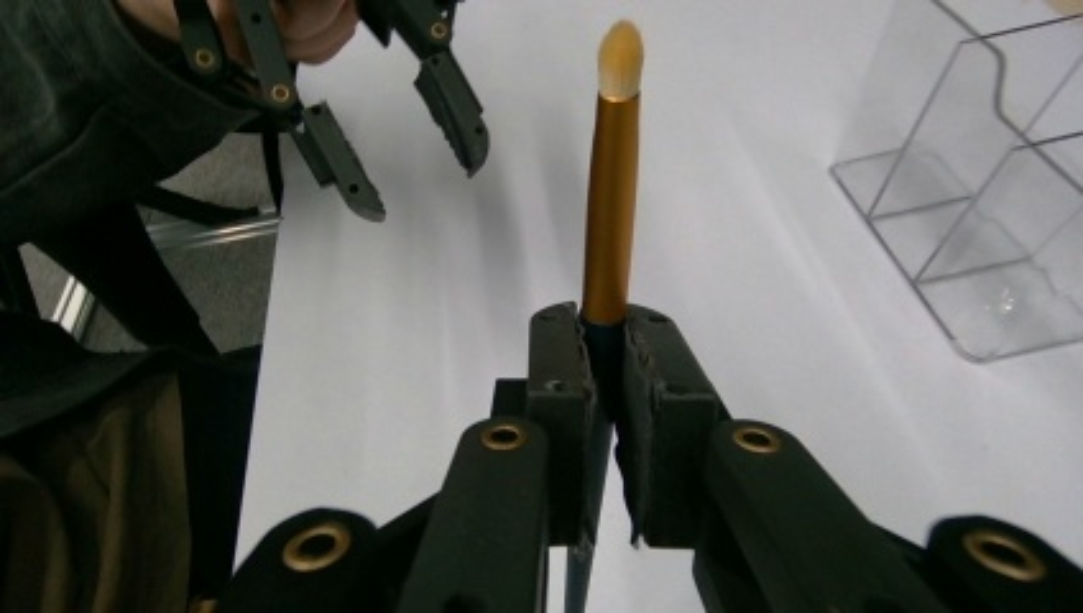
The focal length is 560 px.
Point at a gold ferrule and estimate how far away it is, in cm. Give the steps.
Position in the image: (614, 157)
Endpoints: (601, 323), (620, 102)
Apparent span = √((620 - 601)² + (323 - 102)²) = 222 px
Physical span ≈ 3.5 cm
Distance from the camera = focal length × physical span / apparent span = 560 × 3.5 / 222 = 8.8 cm
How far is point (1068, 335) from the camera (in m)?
0.225
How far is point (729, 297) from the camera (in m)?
0.265
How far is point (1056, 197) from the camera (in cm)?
17.6
